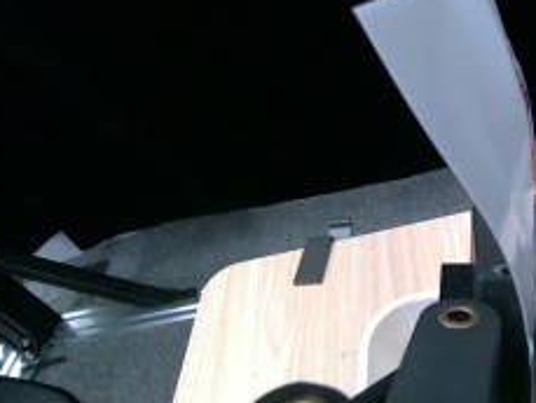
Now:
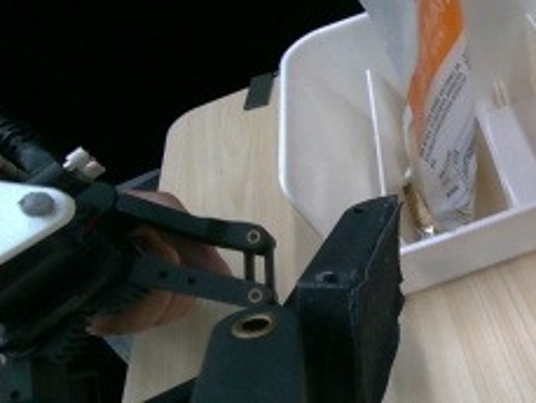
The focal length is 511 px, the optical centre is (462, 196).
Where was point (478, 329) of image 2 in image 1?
out of view
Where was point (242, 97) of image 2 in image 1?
[292, 263]
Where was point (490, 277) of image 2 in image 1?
out of view
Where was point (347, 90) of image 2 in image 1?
hidden
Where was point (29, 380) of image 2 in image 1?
out of view
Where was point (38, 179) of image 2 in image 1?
out of view
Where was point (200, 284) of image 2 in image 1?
moved
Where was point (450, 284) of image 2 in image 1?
out of view
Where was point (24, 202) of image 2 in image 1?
out of view
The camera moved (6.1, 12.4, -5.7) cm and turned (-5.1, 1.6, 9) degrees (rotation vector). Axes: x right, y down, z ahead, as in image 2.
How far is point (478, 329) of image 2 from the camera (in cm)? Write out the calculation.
In image 1: out of view, so can't triangulate
Depth ~ 25.7 cm
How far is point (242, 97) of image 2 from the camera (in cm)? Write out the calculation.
In image 1: (292, 263)
Lens distortion: small
Corrected for the turn = (292, 263) rotated by (5.1, -1.6, -9) degrees = (287, 245)
Shift in y = 245 - 97 = 148 px
Pixels from centre = 245 - 196 = 49 px
Depth = (focal length * move down - pixels from centre * move ahead) / shift = (511 * 12.4 - 49 * (-5.7)) / 148 = (6336.4 - (-279.3)) / 148 = 6615.7 / 148 = 44.7 cm
